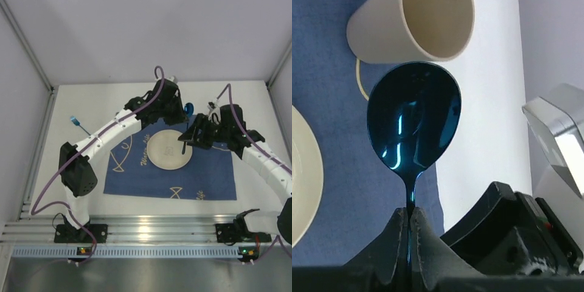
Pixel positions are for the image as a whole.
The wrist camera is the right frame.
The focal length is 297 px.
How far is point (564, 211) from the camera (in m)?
0.152
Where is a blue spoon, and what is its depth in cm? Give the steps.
Pixel: (415, 117)
Edge pixels: (367, 110), (443, 152)
Size in the image = √((443 - 367)² + (152 - 110)²) = 87 px
True size ≈ 3.9 cm
Distance from the camera = focal length · true size / size in the image = 297 · 3.9 / 87 = 13.3 cm
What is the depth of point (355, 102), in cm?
35.5
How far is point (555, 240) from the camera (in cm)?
15.2
